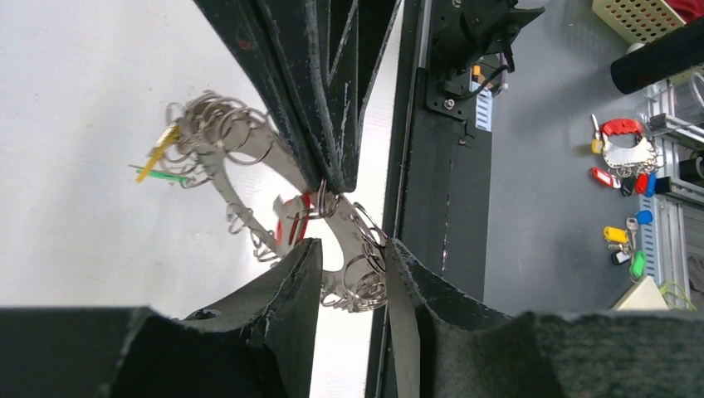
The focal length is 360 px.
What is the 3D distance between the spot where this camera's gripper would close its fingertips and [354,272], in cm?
1.8

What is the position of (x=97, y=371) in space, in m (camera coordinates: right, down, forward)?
(-0.022, 0.014, 0.030)

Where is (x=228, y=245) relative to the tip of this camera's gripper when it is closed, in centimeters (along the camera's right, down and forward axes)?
(-12.9, 2.7, 21.9)

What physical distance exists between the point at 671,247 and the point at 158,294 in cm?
81.0

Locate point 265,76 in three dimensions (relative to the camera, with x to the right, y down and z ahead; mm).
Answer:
(-26, -36, 103)

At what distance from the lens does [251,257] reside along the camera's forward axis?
374 millimetres

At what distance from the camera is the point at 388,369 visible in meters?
0.408

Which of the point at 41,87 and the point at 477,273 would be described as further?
the point at 477,273

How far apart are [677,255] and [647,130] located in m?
0.234

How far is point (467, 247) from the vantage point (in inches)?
18.65

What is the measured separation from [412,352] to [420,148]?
415 millimetres

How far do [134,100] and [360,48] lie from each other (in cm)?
32.8

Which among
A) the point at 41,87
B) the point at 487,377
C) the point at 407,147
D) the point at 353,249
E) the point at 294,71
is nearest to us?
the point at 487,377

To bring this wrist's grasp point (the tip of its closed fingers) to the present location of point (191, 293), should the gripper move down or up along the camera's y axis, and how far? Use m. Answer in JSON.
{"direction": "down", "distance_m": 0.071}

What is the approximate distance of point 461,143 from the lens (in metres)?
0.498

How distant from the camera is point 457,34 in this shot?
463mm

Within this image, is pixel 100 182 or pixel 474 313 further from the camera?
pixel 100 182

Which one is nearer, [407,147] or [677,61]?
[407,147]

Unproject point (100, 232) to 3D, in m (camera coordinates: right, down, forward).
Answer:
(-0.236, 0.028, 0.330)

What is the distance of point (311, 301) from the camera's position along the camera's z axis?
0.389 feet

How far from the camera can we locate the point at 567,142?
58.5 cm

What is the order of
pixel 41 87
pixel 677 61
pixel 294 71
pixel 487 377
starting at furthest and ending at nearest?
pixel 677 61
pixel 41 87
pixel 294 71
pixel 487 377

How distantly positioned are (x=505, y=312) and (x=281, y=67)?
1.562 ft

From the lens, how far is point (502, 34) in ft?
1.356

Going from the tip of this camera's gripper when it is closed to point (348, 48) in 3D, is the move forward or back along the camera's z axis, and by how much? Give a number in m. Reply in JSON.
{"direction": "back", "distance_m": 0.031}

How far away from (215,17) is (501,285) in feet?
1.583

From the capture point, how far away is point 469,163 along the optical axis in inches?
19.63
